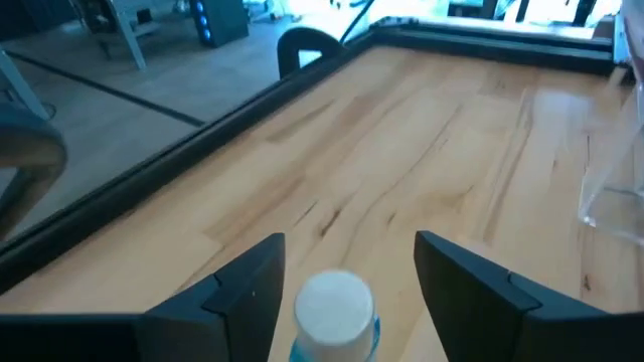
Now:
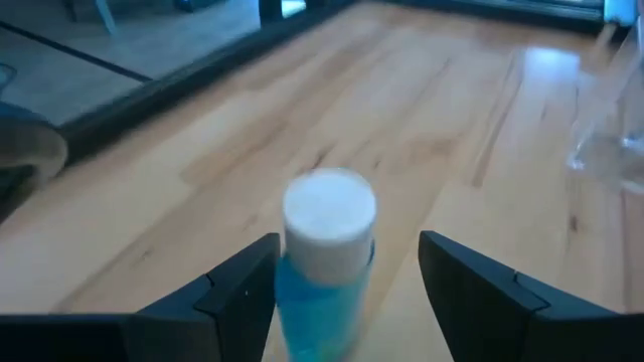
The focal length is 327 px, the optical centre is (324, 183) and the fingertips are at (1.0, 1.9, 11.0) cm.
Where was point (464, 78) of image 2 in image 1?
[475, 127]
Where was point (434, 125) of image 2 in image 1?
[445, 177]
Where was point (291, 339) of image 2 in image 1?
out of view
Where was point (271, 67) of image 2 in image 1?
[289, 119]
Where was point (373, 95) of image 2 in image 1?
[387, 145]
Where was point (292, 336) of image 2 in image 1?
out of view
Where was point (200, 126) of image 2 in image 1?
[222, 181]
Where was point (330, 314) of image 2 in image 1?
out of view
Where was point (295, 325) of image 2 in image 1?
out of view
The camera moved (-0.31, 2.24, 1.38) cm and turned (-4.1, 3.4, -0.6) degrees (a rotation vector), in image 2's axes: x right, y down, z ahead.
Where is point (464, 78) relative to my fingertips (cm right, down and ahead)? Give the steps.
In image 1: (475, 127)
Lens distortion: small
With the camera's turn undone = (475, 127) rotated by (4.1, -3.4, 0.6) degrees = (455, 106)
Parallax in y = 106 - 78 = 28 px
Pixels from centre = 106 - 183 = -77 px
Depth = (focal length * move down - pixels from centre * move ahead) / parallax = (327 * 2.24 - (-77) * 1.38) / 28 = (732.48 - (-106.26)) / 28 = 838.74 / 28 = 30.0 cm
Right of the camera = (x - centre x) * depth / focal length = (464 - 324) * 30.0 / 327 = 12.8 cm
Down from the camera = (y - centre y) * depth / focal length = (78 - 183) * 30.0 / 327 = -9.6 cm
Offset = (right, down, depth) - fingertips = (12.8, -9.6, 30.0) - (1.0, 1.9, 11.0) = (11.8, -11.5, 19.0) cm
If I closed now, would that point be between the fingertips? no
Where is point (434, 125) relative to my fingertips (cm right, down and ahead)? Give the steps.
In image 1: (445, 177)
Lens distortion: small
With the camera's turn undone = (445, 177) rotated by (4.1, -3.4, 0.6) degrees = (424, 155)
Parallax in y = 155 - 125 = 30 px
Pixels from centre = 155 - 183 = -28 px
Depth = (focal length * move down - pixels from centre * move ahead) / parallax = (327 * 2.24 - (-28) * 1.38) / 30 = (732.48 - (-38.64)) / 30 = 771.12 / 30 = 25.7 cm
Right of the camera = (x - centre x) * depth / focal length = (434 - 324) * 25.7 / 327 = 8.6 cm
Down from the camera = (y - centre y) * depth / focal length = (125 - 183) * 25.7 / 327 = -4.6 cm
Offset = (right, down, depth) - fingertips = (8.6, -4.6, 25.7) - (1.0, 1.9, 11.0) = (7.6, -6.5, 14.7) cm
If I closed now, would that point be between the fingertips? no
